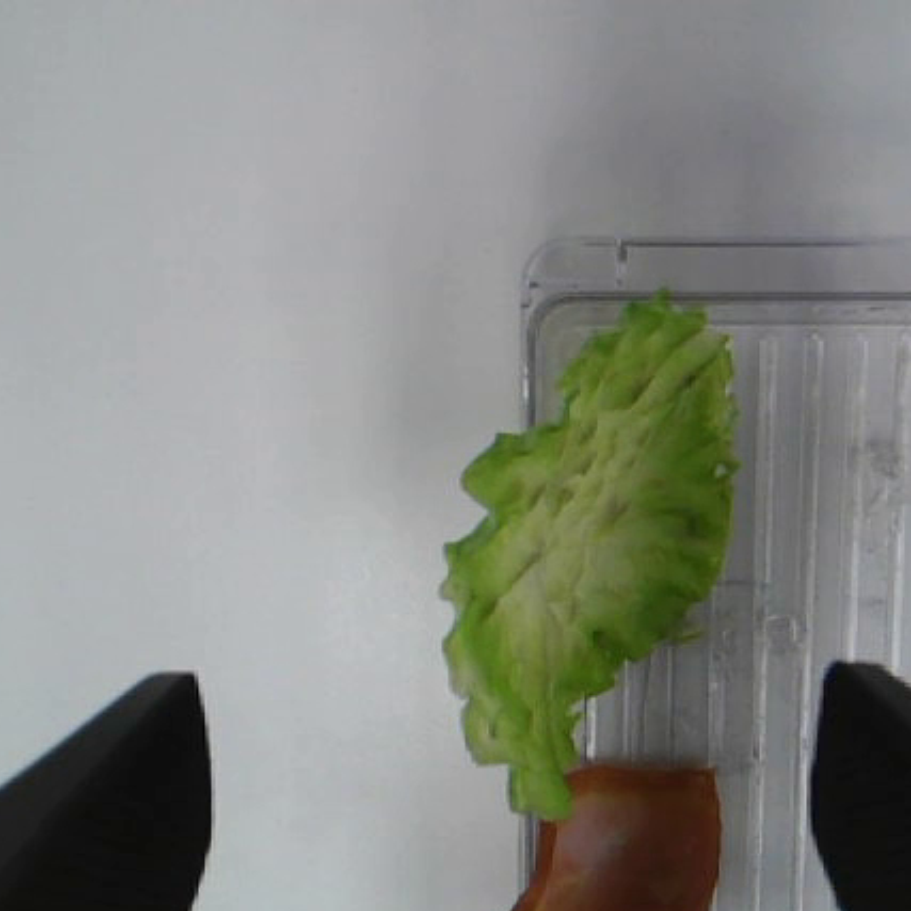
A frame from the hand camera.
How far should I advance the hand so its fingertips are level with the lettuce seen at (594,549), in cm? -> 12.0
For alignment with the lettuce seen at (594,549), is a rightward move of the end effector required? -> Yes.
